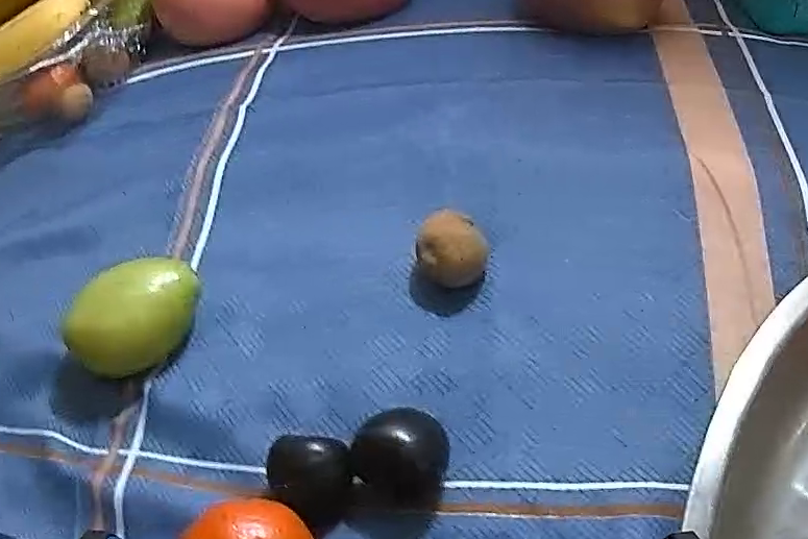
The small brown fruit at (449, 250) is roughly 23 mm across.
The distance between the lens and the green fruit at (130, 316) is 206 mm.
The image puts the small brown fruit at (449, 250) at a depth of 202 mm.
